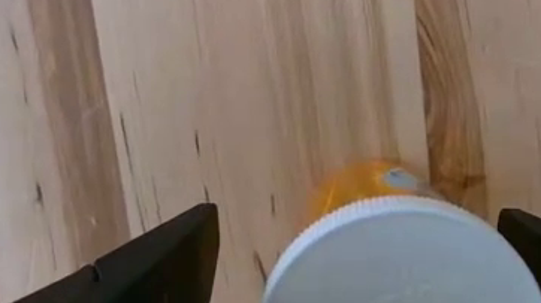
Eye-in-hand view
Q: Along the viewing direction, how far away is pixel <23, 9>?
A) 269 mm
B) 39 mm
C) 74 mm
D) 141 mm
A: D
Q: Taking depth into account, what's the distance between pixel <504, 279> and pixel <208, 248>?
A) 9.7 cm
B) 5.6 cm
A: B
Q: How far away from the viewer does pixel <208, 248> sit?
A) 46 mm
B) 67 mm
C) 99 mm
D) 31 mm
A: C
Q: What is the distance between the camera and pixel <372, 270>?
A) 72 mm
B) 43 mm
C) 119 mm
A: A
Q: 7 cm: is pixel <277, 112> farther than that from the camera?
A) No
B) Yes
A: B
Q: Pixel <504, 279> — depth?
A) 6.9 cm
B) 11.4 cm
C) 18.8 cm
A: A
